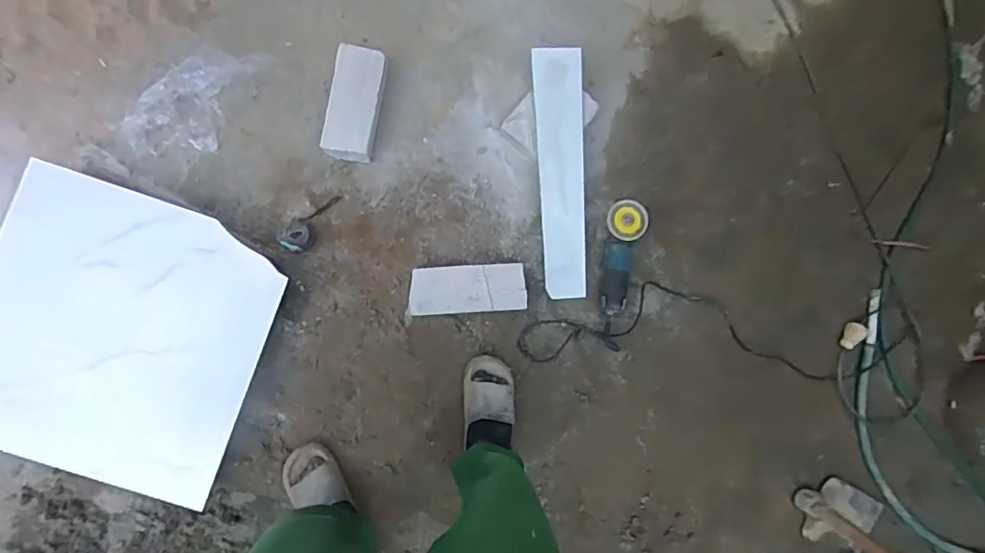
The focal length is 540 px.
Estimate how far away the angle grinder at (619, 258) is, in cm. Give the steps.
Opposite edges: (629, 199), (618, 313)
Actual size ≈ 28.5 cm
Size in the image = √((629 - 618)² + (313 - 199)²) = 115 px
Distance = focal length × actual size / size in the image = 540 × 28.5 / 115 = 133.8 cm
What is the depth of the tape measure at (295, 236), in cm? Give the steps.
Opposite edges: (276, 238), (315, 238)
Actual size ≈ 9.2 cm
Size in the image = 315 - 276 = 39 px
Distance = focal length × actual size / size in the image = 540 × 9.2 / 39 = 127.4 cm
